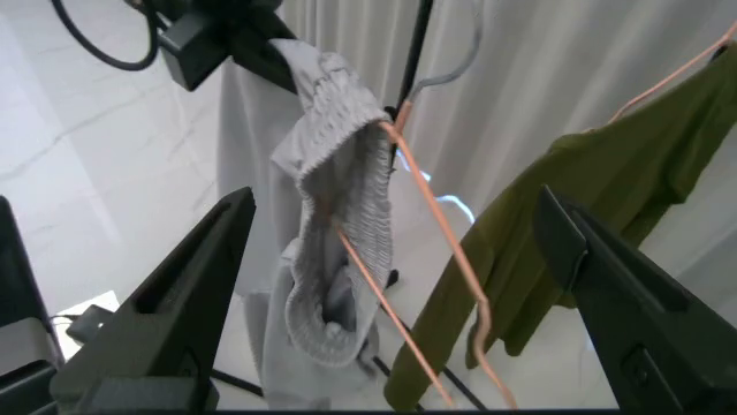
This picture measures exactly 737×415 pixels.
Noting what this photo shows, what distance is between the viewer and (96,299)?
113.0 centimetres

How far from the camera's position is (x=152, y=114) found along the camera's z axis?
178.4 centimetres

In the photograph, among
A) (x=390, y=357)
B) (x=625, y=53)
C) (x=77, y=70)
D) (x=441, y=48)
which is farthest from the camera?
(x=77, y=70)

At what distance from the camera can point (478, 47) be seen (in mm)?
1207

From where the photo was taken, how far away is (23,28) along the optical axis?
2.141m

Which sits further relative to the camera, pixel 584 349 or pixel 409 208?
pixel 409 208

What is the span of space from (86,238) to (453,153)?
54.32 inches

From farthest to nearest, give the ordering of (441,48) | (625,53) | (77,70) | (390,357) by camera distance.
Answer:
(77,70), (441,48), (390,357), (625,53)

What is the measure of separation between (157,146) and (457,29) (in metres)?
1.337

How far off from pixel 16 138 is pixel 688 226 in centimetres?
241.4

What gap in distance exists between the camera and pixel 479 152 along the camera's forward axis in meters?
1.464

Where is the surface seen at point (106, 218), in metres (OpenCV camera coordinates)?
(-0.948, 0.038, 1.335)

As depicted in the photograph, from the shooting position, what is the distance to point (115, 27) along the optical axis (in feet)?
7.477

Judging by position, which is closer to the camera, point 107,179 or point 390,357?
point 390,357

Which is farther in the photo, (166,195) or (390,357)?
(166,195)

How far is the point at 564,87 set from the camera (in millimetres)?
1098

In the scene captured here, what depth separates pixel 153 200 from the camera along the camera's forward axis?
1.428m

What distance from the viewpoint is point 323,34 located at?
5.925 feet

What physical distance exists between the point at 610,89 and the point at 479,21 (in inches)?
17.40

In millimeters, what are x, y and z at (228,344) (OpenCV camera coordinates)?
(-416, 409, 1110)

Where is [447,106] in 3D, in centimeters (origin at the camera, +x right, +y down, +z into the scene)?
(30.9, -39.0, 143.1)

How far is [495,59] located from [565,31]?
0.238 metres

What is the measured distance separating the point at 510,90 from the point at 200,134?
1361 millimetres
